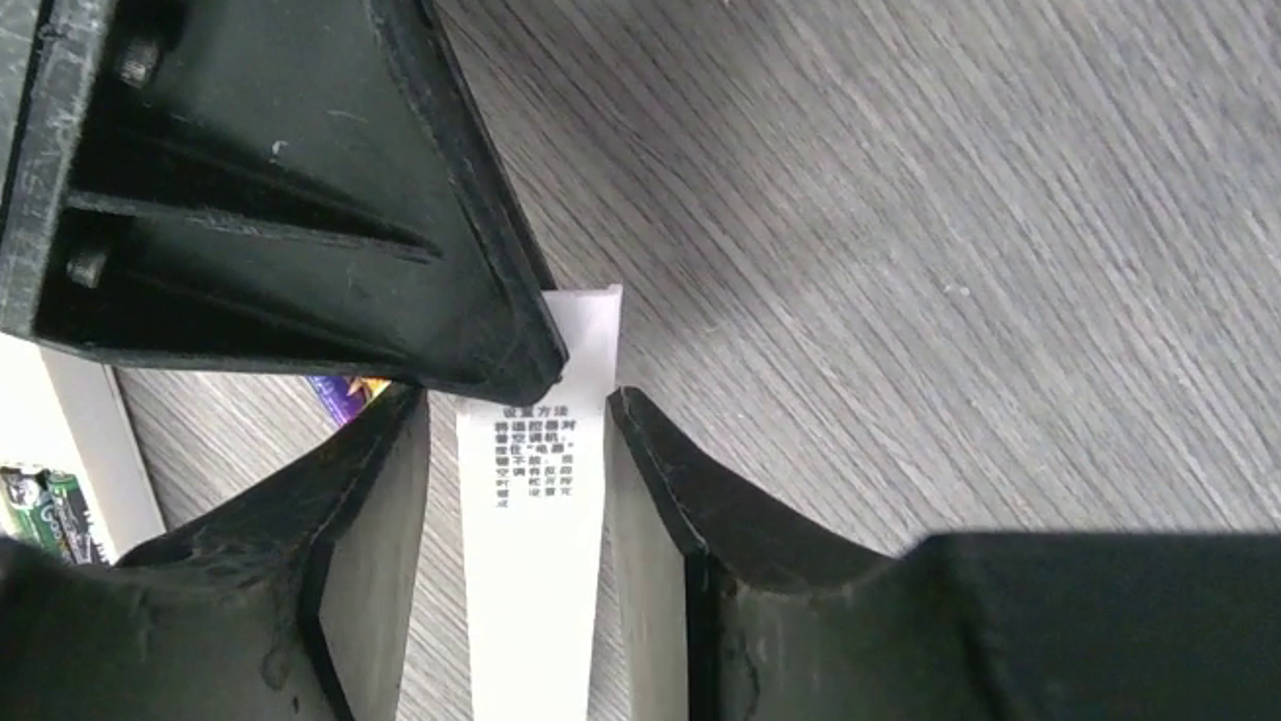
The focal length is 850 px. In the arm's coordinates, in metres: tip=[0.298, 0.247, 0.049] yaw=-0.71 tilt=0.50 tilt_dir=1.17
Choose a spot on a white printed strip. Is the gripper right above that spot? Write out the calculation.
White printed strip: pixel (529, 445)
Where the gripper would land: (545, 311)
Error right in the image ≈ 0.002 m
Error up in the image ≈ -0.011 m
Image right, in the arm's axes = (cos(yaw), sin(yaw)) = (cos(-0.71), sin(-0.71)) = (0.758, -0.652)
Image up, in the arm's axes = (-sin(yaw), cos(yaw)) = (0.652, 0.758)
Move = error right · image right + error up · image up = 0.002 · (0.758, -0.652) + (-0.011) · (0.652, 0.758) = (-0.006, -0.010) m
Target = tip + move = (0.298, 0.247) + (-0.006, -0.010) = (0.292, 0.237) m
Length of the move = √((-0.006)² + (-0.010)²) = 0.012 m
Lined up (within 0.02 m)? 0.012 < 0.02, so yes
